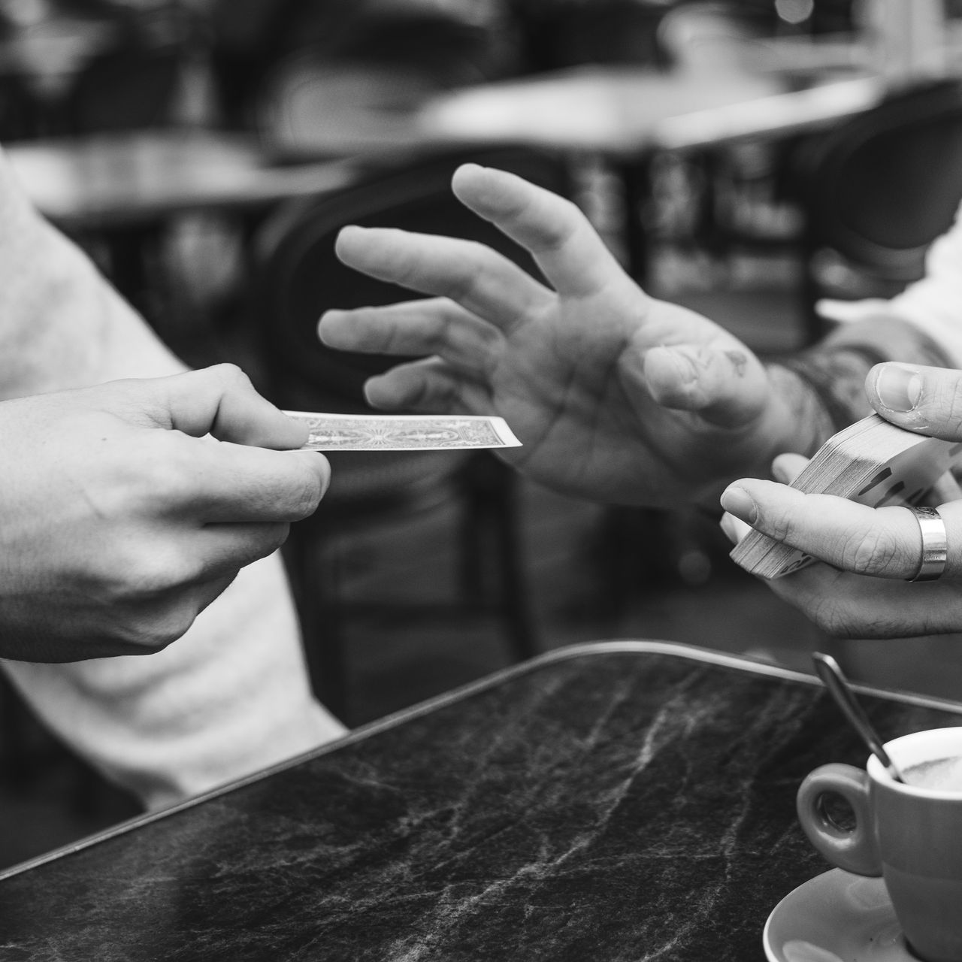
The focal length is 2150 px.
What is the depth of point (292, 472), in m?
0.751
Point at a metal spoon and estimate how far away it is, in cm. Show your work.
Position in the image: (853, 710)
Edge pixels: (815, 652), (901, 783)
Size in the image = √((901 - 815)² + (783 - 652)²) = 157 px
True size ≈ 5.0 cm
Distance = focal length × true size / size in the image = 2150 × 5.0 / 157 = 68.5 cm
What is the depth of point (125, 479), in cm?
72.3
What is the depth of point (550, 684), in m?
0.961
